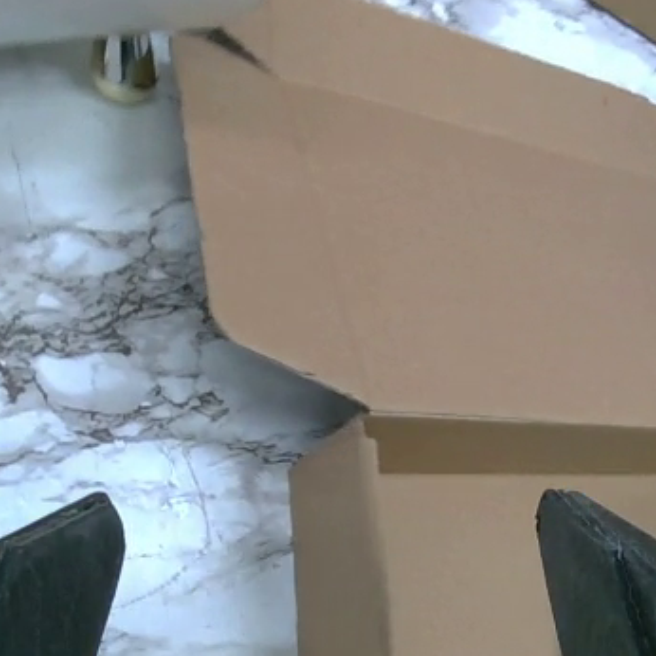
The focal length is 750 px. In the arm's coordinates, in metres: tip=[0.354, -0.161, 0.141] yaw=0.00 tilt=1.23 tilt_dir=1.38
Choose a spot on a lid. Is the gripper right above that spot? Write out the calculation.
Lid: at (440, 245)
Going straight down, the gripper lands at: (164, 570)
Offset right in the picture ≈ 0.095 m
Offset up in the picture ≈ 0.134 m
Picture right, in the arm's axes = (cos(yaw), sin(yaw)) = (cos(0.00), sin(0.00)) = (1.000, 0.000)
Picture up, in the arm's axes = (-sin(yaw), cos(yaw)) = (0.000, 1.000)
Move = offset right × picture right + offset up × picture up = 0.095 × (1.000, 0.000) + 0.134 × (0.000, 1.000) = (0.095, 0.134) m
Target = tip + move = (0.354, -0.161) + (0.095, 0.134) = (0.449, -0.027) m
Distance to move = √(0.095² + 0.134²) = 0.164 m
Lined up (within 0.02 m)? 0.164 ≥ 0.02, so no
